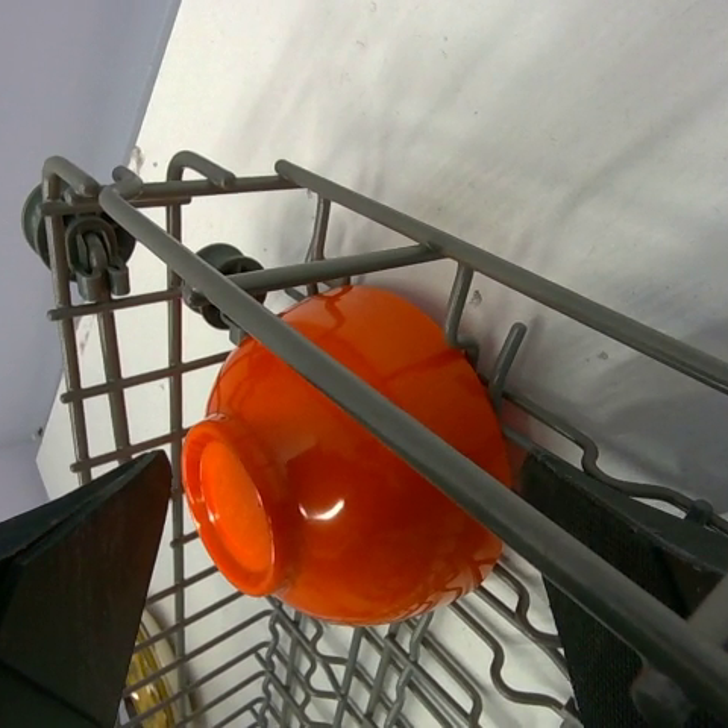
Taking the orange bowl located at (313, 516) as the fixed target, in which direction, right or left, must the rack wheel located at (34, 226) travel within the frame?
right
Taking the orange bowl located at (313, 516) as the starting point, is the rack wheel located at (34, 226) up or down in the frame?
up
